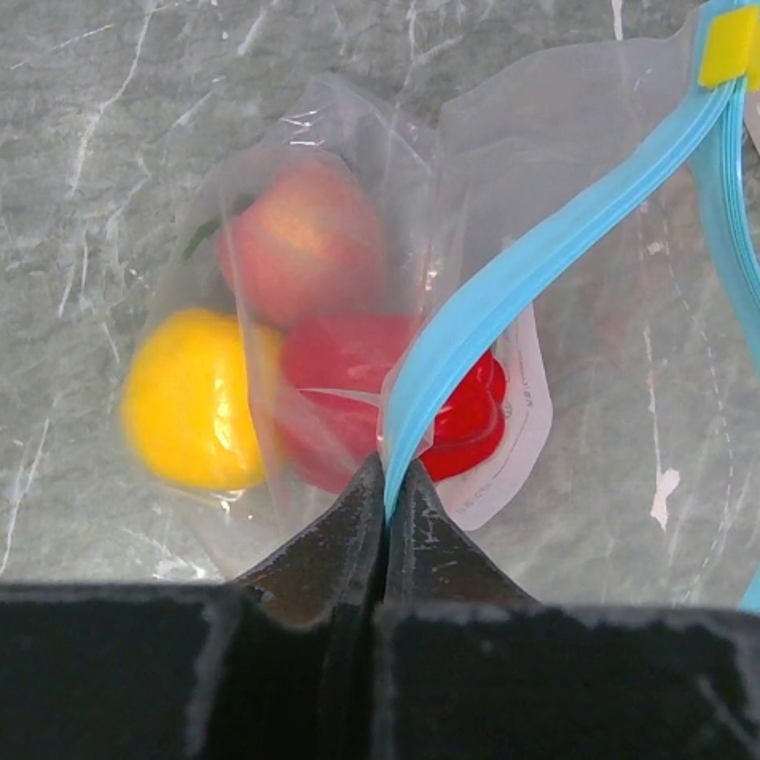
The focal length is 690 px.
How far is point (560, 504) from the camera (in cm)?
36.4
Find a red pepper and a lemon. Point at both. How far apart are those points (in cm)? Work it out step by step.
Red pepper: pixel (313, 418), depth ≈ 27.0 cm
Lemon: pixel (187, 423), depth ≈ 26.2 cm
Difference across the image ≈ 4.7 cm
Depth difference = 27.0 − 26.2 = 0.8 cm
Distance = √(difference across the image² + depth difference²) = √(4.7² + 0.8²) = 4.8 cm
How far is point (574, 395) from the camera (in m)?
0.362
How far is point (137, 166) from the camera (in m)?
0.322
